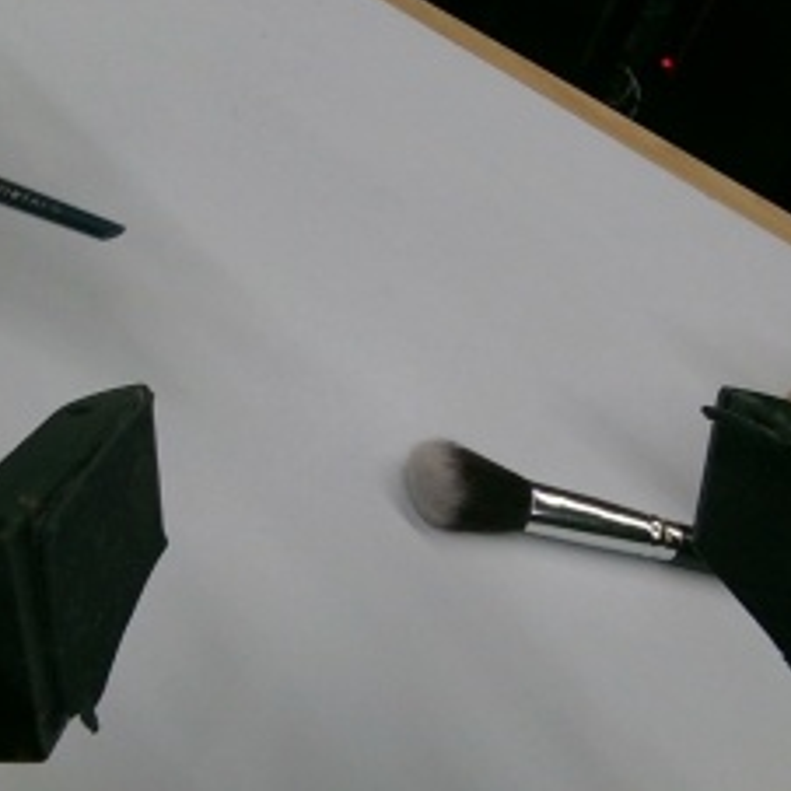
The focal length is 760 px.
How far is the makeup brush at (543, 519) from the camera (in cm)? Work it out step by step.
Real size ~ 7.9 cm
Edge pixels: (407, 471), (654, 559)
Apparent size = sqrt((654 - 407)**2 + (559 - 471)**2) = 262 px
Distance = focal length * real size / apparent size = 760 * 7.9 / 262 = 22.9 cm
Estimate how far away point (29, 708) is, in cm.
6.7
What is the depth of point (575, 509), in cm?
21.9
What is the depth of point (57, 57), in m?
0.365
